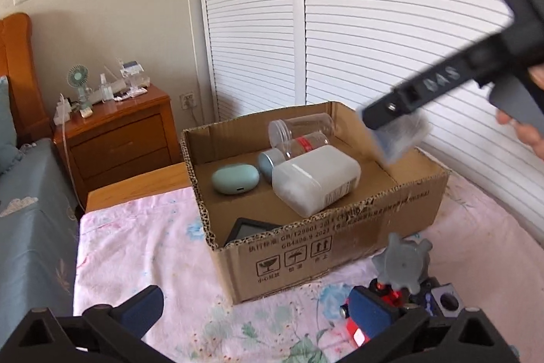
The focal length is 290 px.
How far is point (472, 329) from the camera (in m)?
0.072
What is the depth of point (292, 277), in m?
0.254
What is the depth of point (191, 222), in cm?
34.3
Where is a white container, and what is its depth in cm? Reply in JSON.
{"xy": [312, 181], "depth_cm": 28.8}
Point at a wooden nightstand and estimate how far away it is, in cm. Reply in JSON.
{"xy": [128, 138], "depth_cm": 100.2}
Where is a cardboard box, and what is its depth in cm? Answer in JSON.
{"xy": [398, 198], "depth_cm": 24.0}
